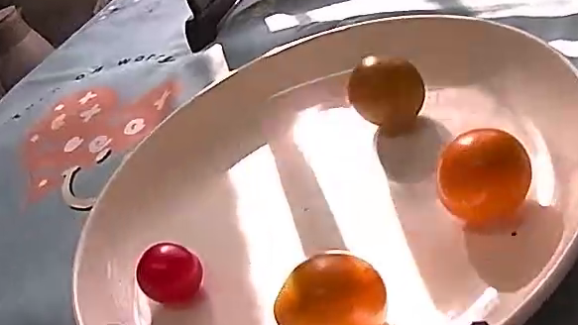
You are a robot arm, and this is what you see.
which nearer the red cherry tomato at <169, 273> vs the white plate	the red cherry tomato
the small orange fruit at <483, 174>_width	3.8 cm
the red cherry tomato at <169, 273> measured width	3.1 cm
